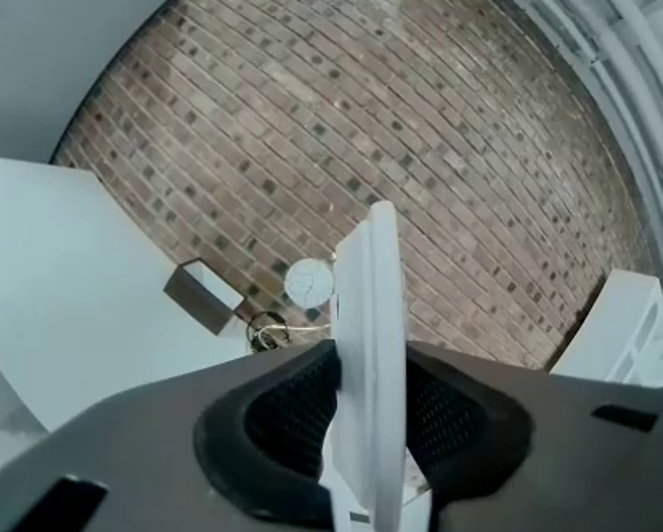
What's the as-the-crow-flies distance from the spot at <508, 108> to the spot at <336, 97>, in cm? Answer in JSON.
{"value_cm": 67.2}

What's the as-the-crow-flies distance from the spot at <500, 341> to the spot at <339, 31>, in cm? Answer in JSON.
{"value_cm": 134.7}

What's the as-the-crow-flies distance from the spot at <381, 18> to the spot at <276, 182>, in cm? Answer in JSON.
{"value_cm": 70.6}

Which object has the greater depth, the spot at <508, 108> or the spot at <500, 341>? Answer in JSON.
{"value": "spot at <500, 341>"}

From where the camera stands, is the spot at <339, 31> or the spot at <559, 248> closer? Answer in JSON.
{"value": "spot at <339, 31>"}

